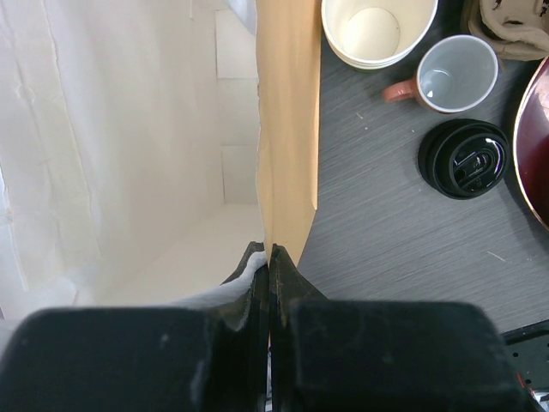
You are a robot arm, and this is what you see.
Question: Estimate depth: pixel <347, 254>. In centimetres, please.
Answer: 45.9 centimetres.

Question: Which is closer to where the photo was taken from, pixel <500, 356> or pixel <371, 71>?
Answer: Pixel <500, 356>.

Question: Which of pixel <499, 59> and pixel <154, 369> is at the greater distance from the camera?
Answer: Pixel <499, 59>.

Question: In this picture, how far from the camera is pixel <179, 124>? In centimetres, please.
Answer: 32.6 centimetres.

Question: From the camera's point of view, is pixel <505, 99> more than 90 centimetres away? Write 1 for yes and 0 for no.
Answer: 0

